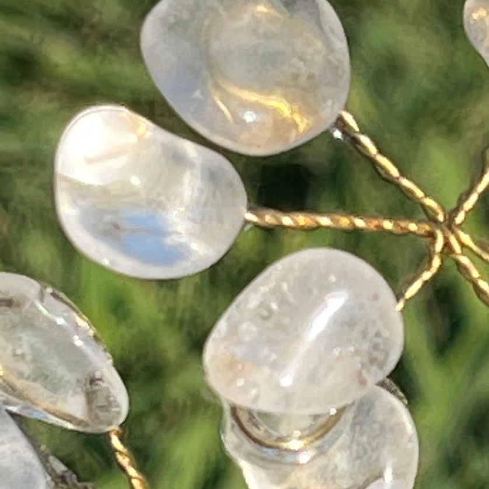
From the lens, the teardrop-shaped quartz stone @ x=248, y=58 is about 6in away.
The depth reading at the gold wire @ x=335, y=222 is 6in.
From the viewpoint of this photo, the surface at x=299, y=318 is 6in away.
